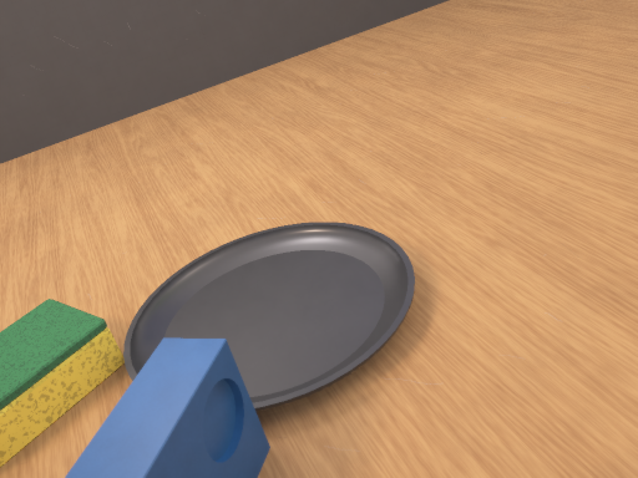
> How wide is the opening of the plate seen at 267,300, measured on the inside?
About 6.8 inches.
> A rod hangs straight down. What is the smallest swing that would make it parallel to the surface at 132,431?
About 90 deg.
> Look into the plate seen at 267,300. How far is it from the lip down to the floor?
About 0.4 inches.
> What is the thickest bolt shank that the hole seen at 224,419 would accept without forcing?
About 1.4 inches.
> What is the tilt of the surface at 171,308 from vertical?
About 70 deg.
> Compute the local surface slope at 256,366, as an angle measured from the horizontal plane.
About 0 deg.
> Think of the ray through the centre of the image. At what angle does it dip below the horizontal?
About 29 deg.
